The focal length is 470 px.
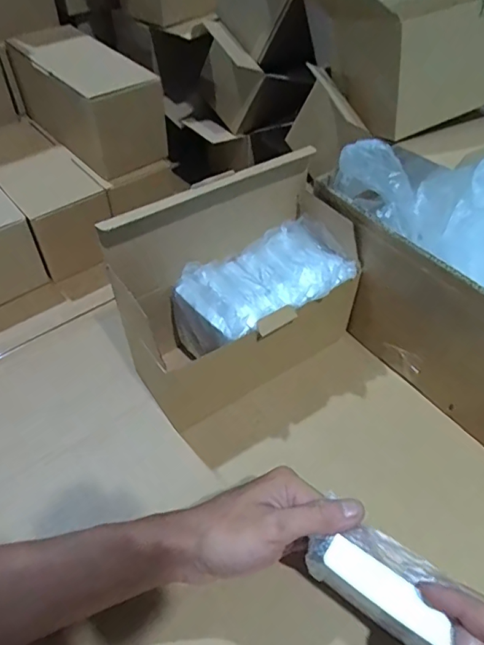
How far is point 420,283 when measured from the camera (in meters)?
0.395

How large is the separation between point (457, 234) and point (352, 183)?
0.407 feet

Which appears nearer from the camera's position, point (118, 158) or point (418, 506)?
point (418, 506)

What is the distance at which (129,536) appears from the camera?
30.3 cm

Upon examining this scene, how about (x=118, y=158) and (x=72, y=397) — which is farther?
(x=118, y=158)

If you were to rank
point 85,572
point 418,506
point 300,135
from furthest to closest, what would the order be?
point 300,135 > point 418,506 > point 85,572

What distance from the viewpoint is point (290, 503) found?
1.016 feet

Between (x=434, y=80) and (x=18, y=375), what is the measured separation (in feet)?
1.609

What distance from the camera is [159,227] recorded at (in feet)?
1.271

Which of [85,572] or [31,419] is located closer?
[85,572]

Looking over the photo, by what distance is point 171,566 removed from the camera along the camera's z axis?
296 mm

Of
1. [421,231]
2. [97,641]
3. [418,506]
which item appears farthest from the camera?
[421,231]

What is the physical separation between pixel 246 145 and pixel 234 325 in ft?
1.158

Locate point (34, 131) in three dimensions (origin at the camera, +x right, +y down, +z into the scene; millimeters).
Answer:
(-286, -264, 643)

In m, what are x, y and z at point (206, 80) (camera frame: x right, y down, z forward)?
(-0.049, -0.335, 0.644)

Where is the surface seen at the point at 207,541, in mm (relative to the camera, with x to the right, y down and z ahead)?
(-22, 137, 291)

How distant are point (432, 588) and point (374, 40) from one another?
411 millimetres

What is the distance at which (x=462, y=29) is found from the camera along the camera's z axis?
1.313 feet

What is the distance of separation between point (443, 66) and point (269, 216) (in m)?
0.200

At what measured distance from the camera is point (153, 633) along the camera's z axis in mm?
333

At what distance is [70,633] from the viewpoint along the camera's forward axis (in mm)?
322

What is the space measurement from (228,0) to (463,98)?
0.301 metres

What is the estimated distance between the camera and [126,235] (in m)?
0.370
